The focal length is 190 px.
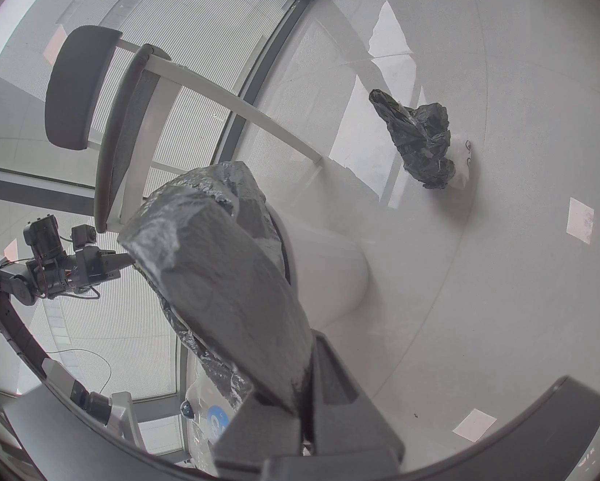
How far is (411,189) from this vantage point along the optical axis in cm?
30.9

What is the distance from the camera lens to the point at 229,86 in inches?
28.62

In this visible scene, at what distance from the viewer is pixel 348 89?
422 millimetres

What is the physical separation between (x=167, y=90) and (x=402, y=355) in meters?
0.604

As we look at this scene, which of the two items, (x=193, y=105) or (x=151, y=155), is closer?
(x=151, y=155)

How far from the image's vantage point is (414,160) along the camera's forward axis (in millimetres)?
212

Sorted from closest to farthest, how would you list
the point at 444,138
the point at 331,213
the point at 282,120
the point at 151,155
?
the point at 444,138, the point at 151,155, the point at 331,213, the point at 282,120

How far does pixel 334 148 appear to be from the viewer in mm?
437

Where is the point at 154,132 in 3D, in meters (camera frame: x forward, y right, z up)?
(0.243, -0.249, 0.182)

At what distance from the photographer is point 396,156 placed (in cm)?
33.1

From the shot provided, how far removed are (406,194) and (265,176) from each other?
457 mm

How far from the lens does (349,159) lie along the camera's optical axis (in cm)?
40.6

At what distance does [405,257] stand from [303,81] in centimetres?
67.1

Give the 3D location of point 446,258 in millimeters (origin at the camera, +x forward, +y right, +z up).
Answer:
(262, 242, -31)

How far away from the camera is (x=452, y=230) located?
258 mm

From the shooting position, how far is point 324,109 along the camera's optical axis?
0.473 meters

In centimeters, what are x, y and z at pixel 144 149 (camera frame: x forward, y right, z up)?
(25.1, -27.2, 15.7)

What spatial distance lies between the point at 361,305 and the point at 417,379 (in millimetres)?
182

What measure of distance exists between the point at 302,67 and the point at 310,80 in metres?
0.129

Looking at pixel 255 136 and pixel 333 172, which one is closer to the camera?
pixel 333 172

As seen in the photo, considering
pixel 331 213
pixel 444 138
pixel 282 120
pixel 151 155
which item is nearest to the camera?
pixel 444 138

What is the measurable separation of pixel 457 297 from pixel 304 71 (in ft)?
2.717

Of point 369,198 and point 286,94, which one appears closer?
point 369,198
